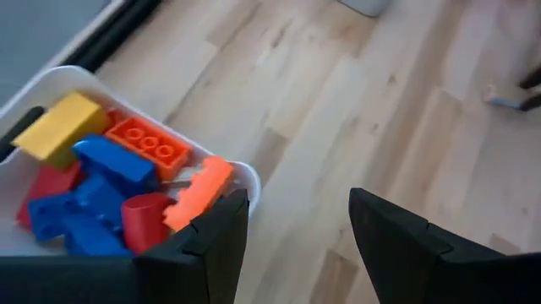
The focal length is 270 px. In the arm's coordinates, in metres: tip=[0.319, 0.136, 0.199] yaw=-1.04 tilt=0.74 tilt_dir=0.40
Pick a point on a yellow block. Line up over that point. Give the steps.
Yellow block: at (76, 118)
Spot straight below the gripper: (262, 241)
Gap right in the picture ≈ -0.163 m
Gap up in the picture ≈ 0.090 m
Picture right, in the arm's axes = (cos(yaw), sin(yaw)) = (cos(-1.04), sin(-1.04)) = (0.506, -0.862)
Picture up, in the arm's axes = (-sin(yaw), cos(yaw)) = (0.862, 0.506)
Move = gap right × picture right + gap up × picture up = -0.163 × (0.506, -0.862) + 0.090 × (0.862, 0.506) = (-0.005, 0.186) m
Target = tip + move = (0.319, 0.136) + (-0.005, 0.186) = (0.314, 0.322) m
Distance to move = √((-0.005)² + 0.186²) = 0.186 m
Lined up already (within 0.02 m)? 0.186 ≥ 0.02, so no
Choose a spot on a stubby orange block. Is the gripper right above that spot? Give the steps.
Stubby orange block: at (198, 197)
Spot straight below the gripper: (262, 241)
Gap right in the picture ≈ -0.057 m
Gap up in the picture ≈ 0.027 m
Picture right, in the arm's axes = (cos(yaw), sin(yaw)) = (cos(-1.04), sin(-1.04)) = (0.506, -0.862)
Picture up, in the arm's axes = (-sin(yaw), cos(yaw)) = (0.862, 0.506)
Move = gap right × picture right + gap up × picture up = -0.057 × (0.506, -0.862) + 0.027 × (0.862, 0.506) = (-0.006, 0.063) m
Target = tip + move = (0.319, 0.136) + (-0.006, 0.063) = (0.313, 0.199) m
Distance to move = √((-0.006)² + 0.063²) = 0.063 m
Lined up (within 0.02 m)? 0.063 ≥ 0.02, so no
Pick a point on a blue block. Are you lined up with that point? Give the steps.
Blue block: at (107, 160)
Spot straight below the gripper: (262, 241)
Gap right in the picture ≈ -0.132 m
Gap up in the picture ≈ 0.055 m
Picture right, in the arm's axes = (cos(yaw), sin(yaw)) = (cos(-1.04), sin(-1.04)) = (0.506, -0.862)
Picture up, in the arm's axes = (-sin(yaw), cos(yaw)) = (0.862, 0.506)
Move = gap right × picture right + gap up × picture up = -0.132 × (0.506, -0.862) + 0.055 × (0.862, 0.506) = (-0.019, 0.142) m
Target = tip + move = (0.319, 0.136) + (-0.019, 0.142) = (0.300, 0.278) m
Distance to move = √((-0.019)² + 0.142²) = 0.143 m
Lined up (within 0.02 m)? 0.143 ≥ 0.02, so no
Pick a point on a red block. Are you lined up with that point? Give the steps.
Red block: at (147, 231)
Spot straight below the gripper: (262, 241)
Gap right in the picture ≈ -0.091 m
Gap up in the picture ≈ 0.000 m
Picture right, in the arm's axes = (cos(yaw), sin(yaw)) = (cos(-1.04), sin(-1.04)) = (0.506, -0.862)
Picture up, in the arm's axes = (-sin(yaw), cos(yaw)) = (0.862, 0.506)
Move = gap right × picture right + gap up × picture up = -0.091 × (0.506, -0.862) + 0.000 × (0.862, 0.506) = (-0.046, 0.078) m
Target = tip + move = (0.319, 0.136) + (-0.046, 0.078) = (0.273, 0.214) m
Distance to move = √((-0.046)² + 0.078²) = 0.091 m
Lined up (within 0.02 m)? 0.091 ≥ 0.02, so no
